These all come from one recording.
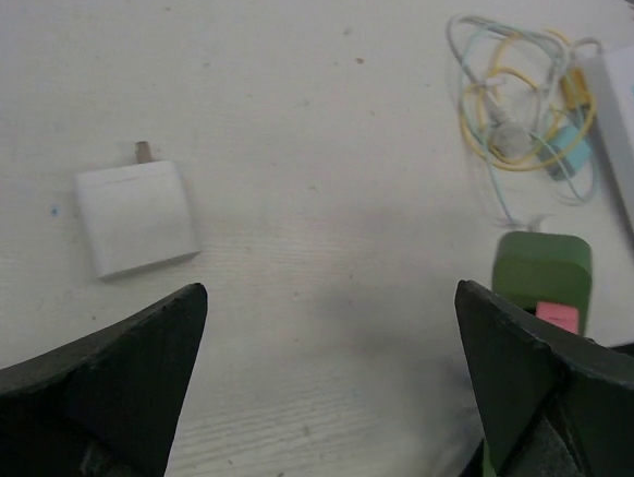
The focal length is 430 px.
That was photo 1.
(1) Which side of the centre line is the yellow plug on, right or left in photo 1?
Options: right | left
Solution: right
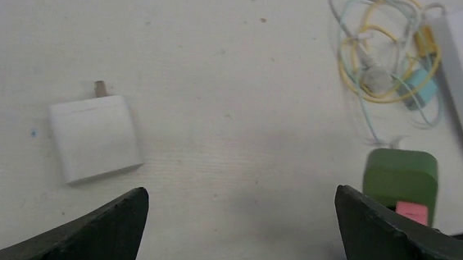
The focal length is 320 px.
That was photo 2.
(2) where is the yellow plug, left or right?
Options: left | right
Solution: right
